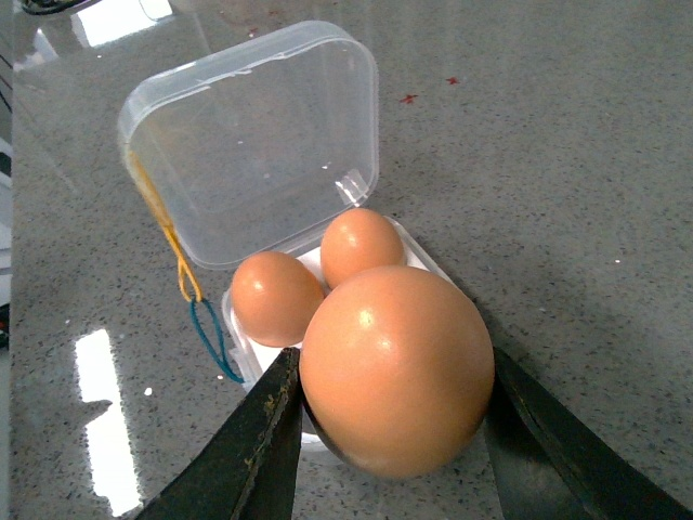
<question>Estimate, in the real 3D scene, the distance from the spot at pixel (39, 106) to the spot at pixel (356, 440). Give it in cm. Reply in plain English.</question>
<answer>I'd say 54.4 cm.</answer>
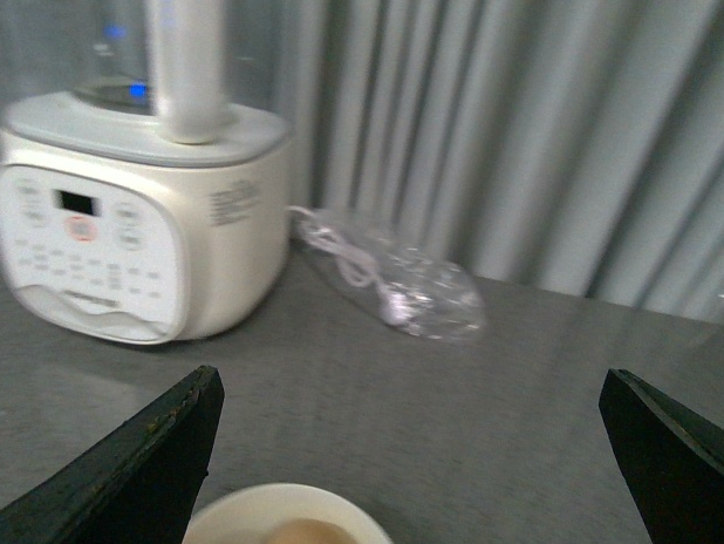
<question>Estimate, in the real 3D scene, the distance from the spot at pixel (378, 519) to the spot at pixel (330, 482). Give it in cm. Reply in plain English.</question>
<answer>I'd say 4.1 cm.</answer>
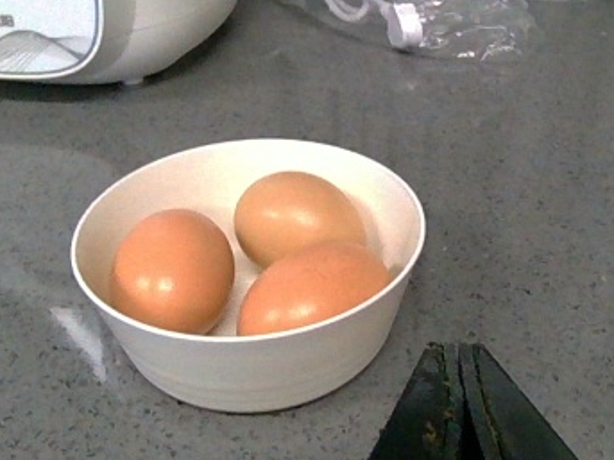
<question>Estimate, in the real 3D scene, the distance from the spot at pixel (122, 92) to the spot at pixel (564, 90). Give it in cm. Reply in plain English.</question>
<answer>I'd say 29.1 cm.</answer>
